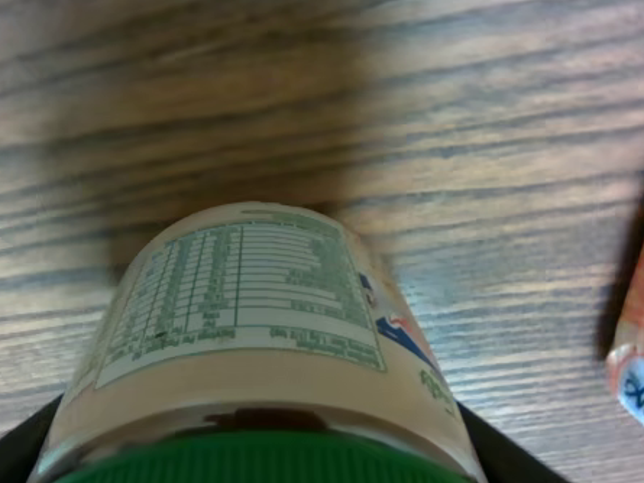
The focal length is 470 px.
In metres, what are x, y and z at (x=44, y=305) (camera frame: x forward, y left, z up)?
(0.107, 0.068, -0.016)

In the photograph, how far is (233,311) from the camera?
6.9 cm

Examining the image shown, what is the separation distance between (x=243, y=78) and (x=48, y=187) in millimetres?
48

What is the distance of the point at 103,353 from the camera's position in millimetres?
69

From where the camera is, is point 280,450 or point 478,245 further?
point 478,245

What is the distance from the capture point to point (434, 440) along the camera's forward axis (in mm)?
62

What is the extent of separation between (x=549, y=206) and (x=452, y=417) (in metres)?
0.06

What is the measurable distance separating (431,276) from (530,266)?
0.02 m

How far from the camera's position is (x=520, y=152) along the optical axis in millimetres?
104

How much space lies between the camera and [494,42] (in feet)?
0.30

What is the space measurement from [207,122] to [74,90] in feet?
0.09

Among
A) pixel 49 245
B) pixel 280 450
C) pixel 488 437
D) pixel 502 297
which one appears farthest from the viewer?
pixel 502 297

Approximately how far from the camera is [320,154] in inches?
3.88

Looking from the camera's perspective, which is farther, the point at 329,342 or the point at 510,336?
the point at 510,336

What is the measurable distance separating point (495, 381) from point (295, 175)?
8.3 cm

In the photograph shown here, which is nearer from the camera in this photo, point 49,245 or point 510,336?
point 49,245

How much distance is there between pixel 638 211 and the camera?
0.12 m

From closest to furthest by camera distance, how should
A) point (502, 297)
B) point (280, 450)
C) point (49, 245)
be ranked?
point (280, 450) → point (49, 245) → point (502, 297)

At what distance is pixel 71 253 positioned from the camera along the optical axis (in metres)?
0.10

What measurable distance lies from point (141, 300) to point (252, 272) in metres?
0.02

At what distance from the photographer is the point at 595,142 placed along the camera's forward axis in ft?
0.34

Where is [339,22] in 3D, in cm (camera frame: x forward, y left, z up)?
(8.7, -0.3, 4.0)

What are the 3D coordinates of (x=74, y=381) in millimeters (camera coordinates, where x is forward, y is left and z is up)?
(71, 40, -23)
